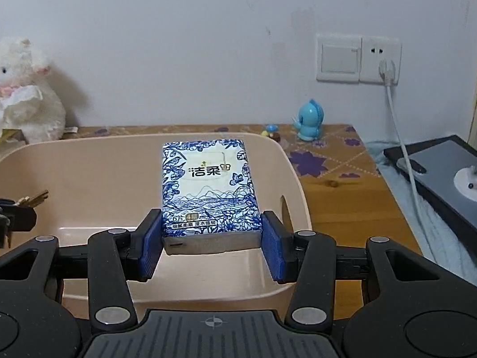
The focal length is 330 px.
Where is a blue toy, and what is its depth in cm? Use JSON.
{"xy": [308, 123], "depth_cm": 56.4}
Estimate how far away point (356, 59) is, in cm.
58.0
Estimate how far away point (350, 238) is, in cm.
34.8
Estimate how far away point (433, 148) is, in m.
0.566
